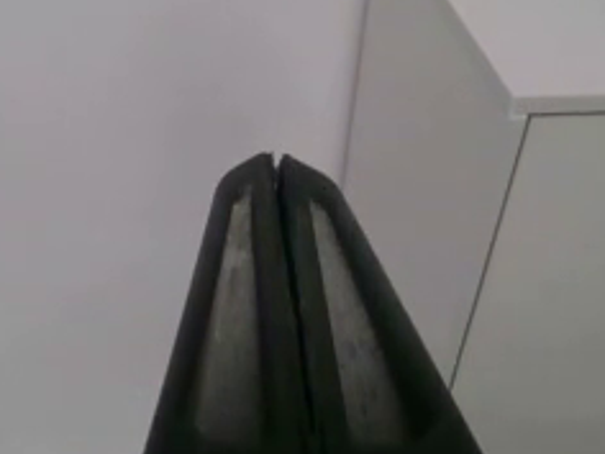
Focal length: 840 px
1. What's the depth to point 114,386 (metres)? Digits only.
0.902
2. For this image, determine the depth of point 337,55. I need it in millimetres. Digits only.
676
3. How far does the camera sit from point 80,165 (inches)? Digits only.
27.7
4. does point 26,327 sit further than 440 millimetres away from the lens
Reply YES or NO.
YES
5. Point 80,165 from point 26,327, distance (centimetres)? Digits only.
21.0
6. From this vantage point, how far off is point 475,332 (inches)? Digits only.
18.9
